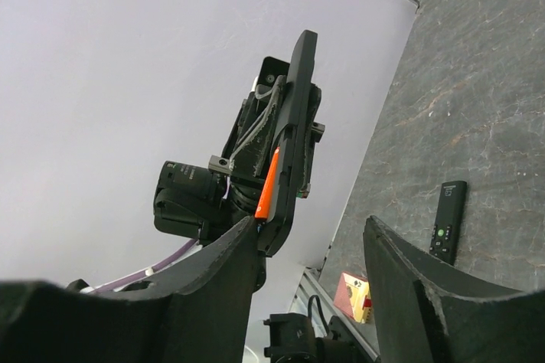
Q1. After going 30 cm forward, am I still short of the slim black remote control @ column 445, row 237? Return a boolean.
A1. false

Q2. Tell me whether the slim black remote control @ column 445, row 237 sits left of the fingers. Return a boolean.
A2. false

